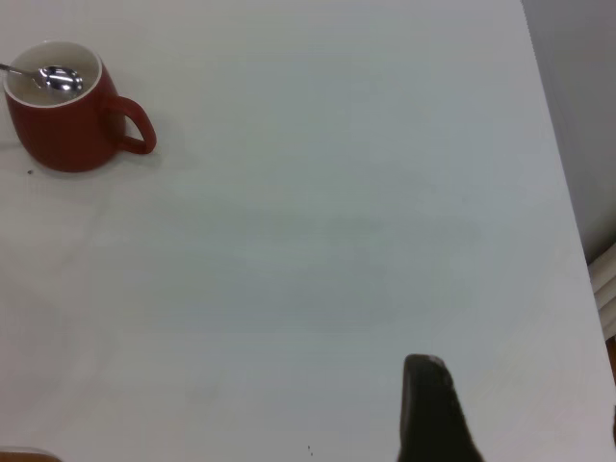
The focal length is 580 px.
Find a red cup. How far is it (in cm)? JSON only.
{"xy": [63, 126], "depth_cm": 48.6}
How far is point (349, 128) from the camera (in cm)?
59.8
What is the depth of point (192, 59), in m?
0.630
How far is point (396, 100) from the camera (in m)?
0.621
